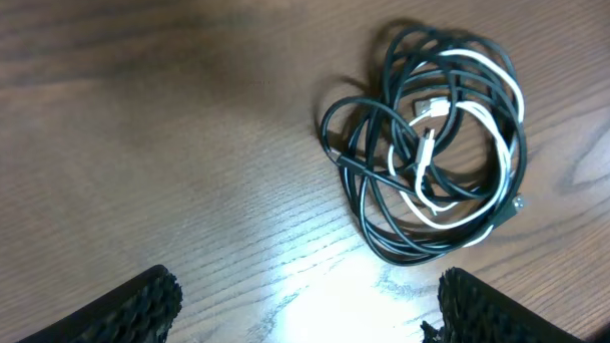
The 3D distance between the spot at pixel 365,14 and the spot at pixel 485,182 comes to 16.6 centimetres.
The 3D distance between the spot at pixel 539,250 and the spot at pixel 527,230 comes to 2.5 centimetres.
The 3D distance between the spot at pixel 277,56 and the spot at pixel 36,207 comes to 18.0 centimetres.
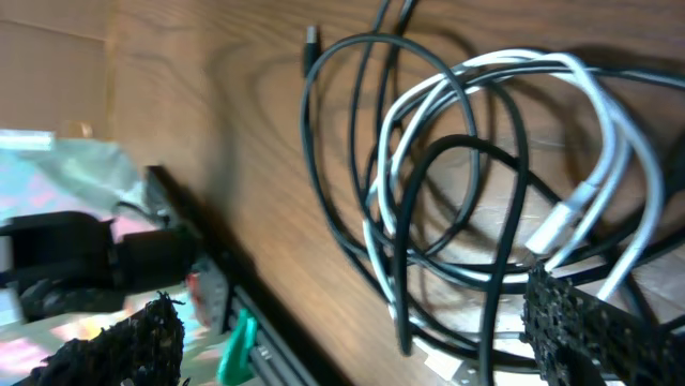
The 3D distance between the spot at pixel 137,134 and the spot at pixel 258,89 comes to 41.8 centimetres.
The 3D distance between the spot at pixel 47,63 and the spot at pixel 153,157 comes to 35.3 centimetres.
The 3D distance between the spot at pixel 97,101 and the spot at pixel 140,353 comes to 85.1 centimetres.
